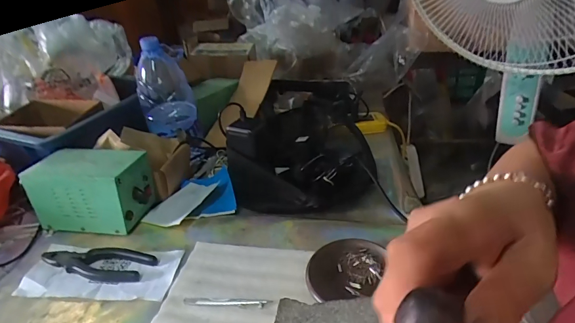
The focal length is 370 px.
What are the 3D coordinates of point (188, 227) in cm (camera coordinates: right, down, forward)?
(-15.4, 10.2, 56.6)

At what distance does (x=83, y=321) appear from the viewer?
0.438 metres

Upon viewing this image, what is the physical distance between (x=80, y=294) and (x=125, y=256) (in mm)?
71

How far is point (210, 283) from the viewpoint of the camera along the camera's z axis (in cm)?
46.6

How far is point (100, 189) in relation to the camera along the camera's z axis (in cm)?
53.2

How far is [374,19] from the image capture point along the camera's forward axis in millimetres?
1806

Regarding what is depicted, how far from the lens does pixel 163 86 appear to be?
0.704 meters

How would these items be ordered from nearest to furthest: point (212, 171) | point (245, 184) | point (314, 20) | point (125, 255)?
point (125, 255) → point (245, 184) → point (212, 171) → point (314, 20)

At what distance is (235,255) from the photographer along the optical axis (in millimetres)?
506

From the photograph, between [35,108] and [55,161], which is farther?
[35,108]

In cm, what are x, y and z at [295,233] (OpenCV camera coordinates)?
(1.2, 10.6, 54.0)

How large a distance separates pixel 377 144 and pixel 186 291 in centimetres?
54.6

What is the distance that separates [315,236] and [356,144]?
0.296 meters

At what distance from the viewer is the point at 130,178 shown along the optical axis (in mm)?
567

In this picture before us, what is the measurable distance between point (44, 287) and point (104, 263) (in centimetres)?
7.5

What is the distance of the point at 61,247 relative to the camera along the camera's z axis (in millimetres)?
547

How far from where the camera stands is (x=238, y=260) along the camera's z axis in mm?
499

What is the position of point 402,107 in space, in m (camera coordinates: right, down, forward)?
(0.336, -0.157, 1.075)

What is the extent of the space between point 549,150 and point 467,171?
4.568 feet

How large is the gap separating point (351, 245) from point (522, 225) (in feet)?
1.041

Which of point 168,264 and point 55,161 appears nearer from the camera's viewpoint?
point 168,264

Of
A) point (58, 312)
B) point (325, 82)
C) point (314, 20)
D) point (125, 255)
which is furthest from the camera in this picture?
point (314, 20)

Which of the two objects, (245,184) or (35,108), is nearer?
(245,184)
